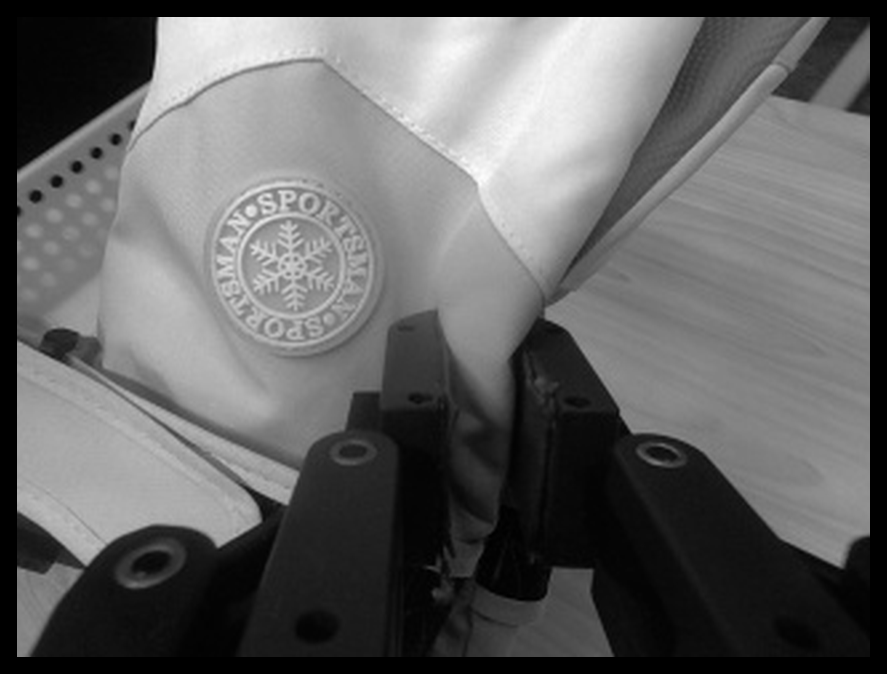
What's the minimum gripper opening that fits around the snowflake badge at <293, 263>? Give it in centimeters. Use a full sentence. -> From the image, the width of the snowflake badge at <293, 263> is estimated at 2.8 cm.
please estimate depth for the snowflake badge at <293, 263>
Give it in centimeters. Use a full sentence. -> The snowflake badge at <293, 263> sits 9.9 cm from the camera.
